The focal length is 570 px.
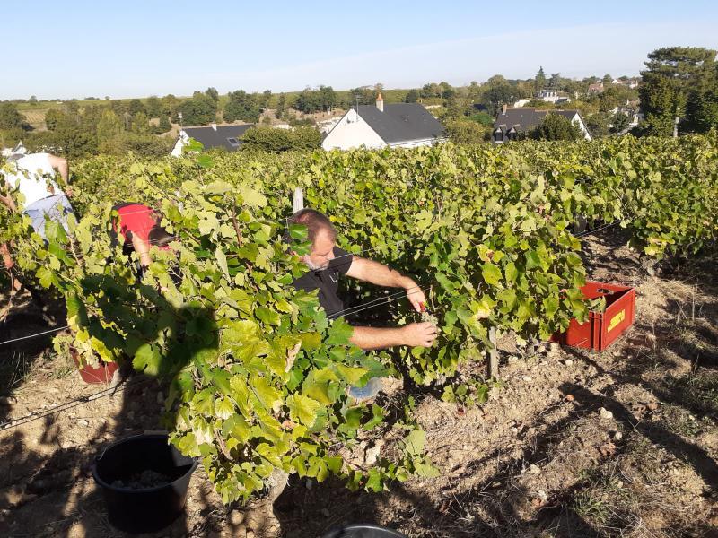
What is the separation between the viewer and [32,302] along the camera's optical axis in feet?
20.3

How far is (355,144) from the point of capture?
42312 mm

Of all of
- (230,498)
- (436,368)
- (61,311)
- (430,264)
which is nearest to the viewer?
(230,498)

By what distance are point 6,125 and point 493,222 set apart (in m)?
92.3

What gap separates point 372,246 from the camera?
511cm

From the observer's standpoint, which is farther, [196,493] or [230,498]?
[196,493]

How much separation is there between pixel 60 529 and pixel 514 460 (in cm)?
238

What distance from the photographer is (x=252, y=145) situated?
148ft

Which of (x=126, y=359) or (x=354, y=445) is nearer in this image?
(x=354, y=445)

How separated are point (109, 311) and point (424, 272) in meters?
1.89

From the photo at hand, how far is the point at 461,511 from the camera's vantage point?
2803mm

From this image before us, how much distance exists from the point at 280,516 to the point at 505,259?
74.2 inches

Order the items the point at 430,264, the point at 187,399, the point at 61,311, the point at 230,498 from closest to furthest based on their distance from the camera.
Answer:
the point at 187,399
the point at 230,498
the point at 430,264
the point at 61,311

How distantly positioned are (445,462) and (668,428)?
130 cm

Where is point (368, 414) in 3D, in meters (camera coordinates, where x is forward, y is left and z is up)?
(3.58, -0.06, -0.91)

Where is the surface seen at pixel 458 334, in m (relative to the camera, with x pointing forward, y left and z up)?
(3.37, -0.58, -0.39)

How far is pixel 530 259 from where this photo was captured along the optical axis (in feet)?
10.9

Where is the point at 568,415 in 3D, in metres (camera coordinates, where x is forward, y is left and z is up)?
(3.59, -1.32, -0.92)

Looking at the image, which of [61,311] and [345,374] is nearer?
[345,374]

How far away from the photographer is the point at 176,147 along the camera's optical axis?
51469 mm

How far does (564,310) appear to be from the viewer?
3.94m

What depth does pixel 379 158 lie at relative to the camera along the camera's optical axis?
24.3ft

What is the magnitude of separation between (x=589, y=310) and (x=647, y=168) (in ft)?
9.50
